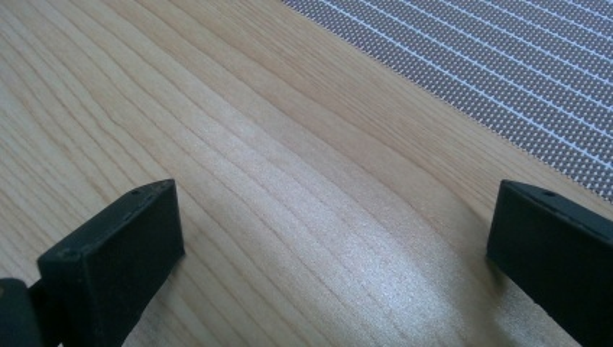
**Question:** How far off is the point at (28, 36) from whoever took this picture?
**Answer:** I'd say 137mm.

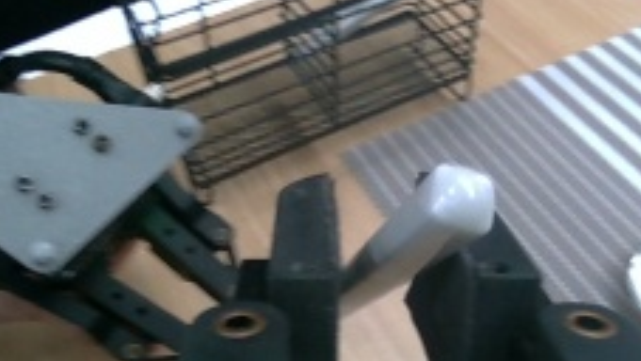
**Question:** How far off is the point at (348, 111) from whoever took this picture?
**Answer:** I'd say 443mm.

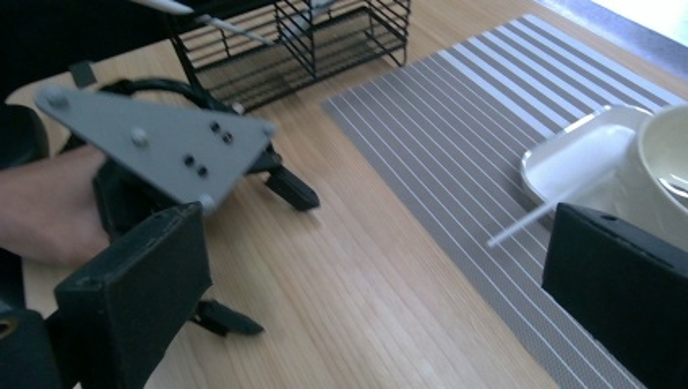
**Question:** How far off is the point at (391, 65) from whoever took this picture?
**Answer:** I'd say 380mm.

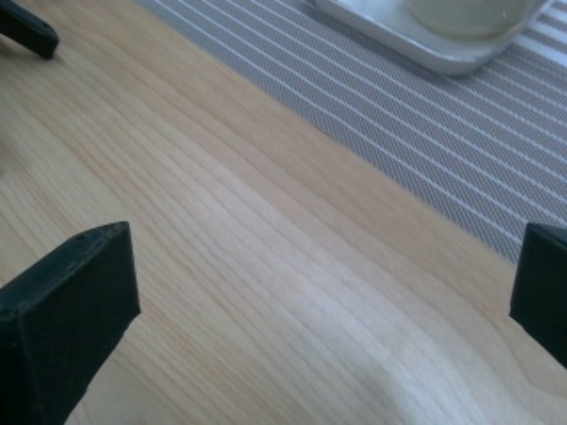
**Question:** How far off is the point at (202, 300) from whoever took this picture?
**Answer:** I'd say 179mm.

